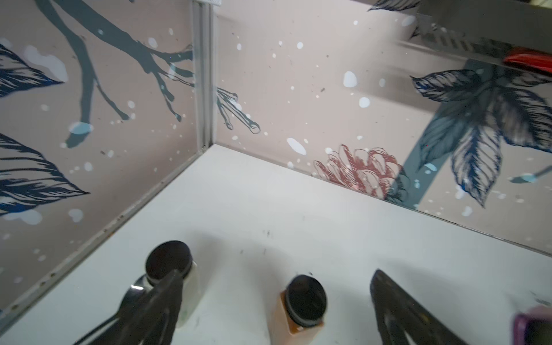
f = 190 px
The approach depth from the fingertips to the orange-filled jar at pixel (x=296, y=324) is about 4.4 centimeters.
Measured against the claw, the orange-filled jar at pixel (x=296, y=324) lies right.
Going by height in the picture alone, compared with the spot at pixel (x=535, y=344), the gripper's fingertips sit higher.
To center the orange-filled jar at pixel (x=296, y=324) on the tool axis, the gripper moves 2.2 centimeters to the right and 12.5 centimeters down.
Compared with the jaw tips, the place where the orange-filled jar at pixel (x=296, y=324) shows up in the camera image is lower.
